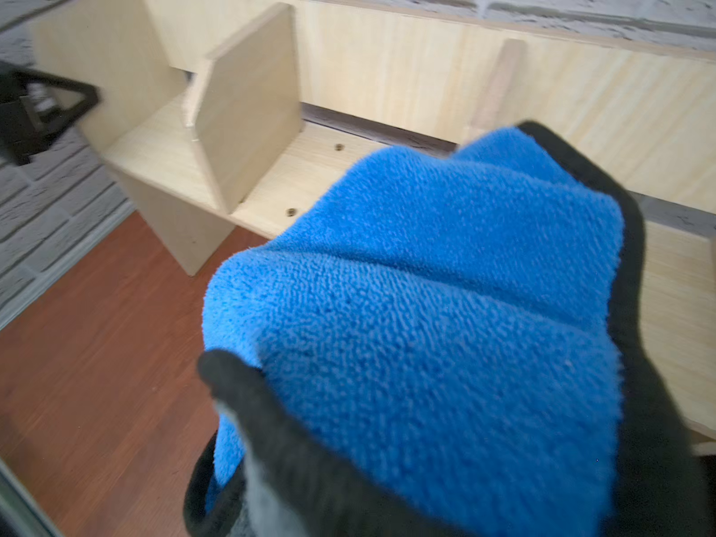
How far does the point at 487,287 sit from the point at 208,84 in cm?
22.6

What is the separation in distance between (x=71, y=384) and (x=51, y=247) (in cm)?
33.8

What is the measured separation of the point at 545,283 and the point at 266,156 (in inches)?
11.16

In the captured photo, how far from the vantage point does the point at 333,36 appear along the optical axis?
0.854 feet

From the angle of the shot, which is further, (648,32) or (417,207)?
(648,32)

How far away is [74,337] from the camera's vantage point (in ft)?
1.53

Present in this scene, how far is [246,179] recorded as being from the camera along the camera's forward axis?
0.28m

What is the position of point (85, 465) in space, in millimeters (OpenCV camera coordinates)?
(-366, 246, 379)

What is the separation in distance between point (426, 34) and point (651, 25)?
12.60 inches

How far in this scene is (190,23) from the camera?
0.31 meters

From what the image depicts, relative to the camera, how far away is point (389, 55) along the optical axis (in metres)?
0.25

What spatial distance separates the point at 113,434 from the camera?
398 mm

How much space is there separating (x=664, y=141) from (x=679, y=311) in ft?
0.38

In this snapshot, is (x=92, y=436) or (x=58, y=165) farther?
(x=58, y=165)

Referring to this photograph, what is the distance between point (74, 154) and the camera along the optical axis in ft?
1.93

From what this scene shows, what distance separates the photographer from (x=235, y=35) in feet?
0.71

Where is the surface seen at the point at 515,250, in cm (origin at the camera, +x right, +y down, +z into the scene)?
(3.6, -0.4, 7.3)

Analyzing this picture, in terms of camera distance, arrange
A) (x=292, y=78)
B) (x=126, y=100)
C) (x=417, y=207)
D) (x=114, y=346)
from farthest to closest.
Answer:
(x=114, y=346), (x=126, y=100), (x=292, y=78), (x=417, y=207)

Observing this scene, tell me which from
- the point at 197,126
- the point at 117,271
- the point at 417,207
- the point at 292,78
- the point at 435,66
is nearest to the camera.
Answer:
the point at 417,207

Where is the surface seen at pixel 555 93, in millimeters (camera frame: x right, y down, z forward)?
(138, -115, 221)

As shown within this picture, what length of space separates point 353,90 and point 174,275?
449 millimetres

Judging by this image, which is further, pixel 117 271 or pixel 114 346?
pixel 117 271

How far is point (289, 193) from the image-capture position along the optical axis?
0.29 m
